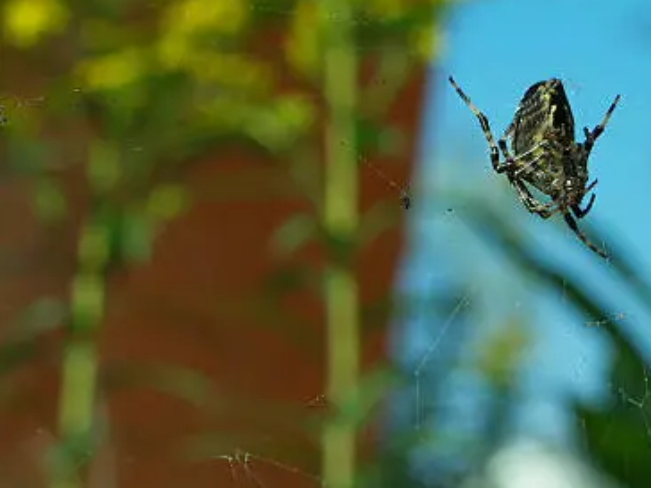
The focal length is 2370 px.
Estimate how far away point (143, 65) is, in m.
0.606
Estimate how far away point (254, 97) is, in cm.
65.4
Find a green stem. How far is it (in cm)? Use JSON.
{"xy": [342, 269], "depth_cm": 62.3}
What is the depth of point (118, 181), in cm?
63.8
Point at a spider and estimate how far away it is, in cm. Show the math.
Position in the image: (546, 152)
Opposite edges: (453, 77), (607, 260)
Size in pixels = √((607 − 453)² + (260 − 77)²) = 239 px
Real size ≈ 2.9 cm
Depth = focal length × real size ÷ size in pixels = 2370 × 2.9 ÷ 239 = 28.8 cm
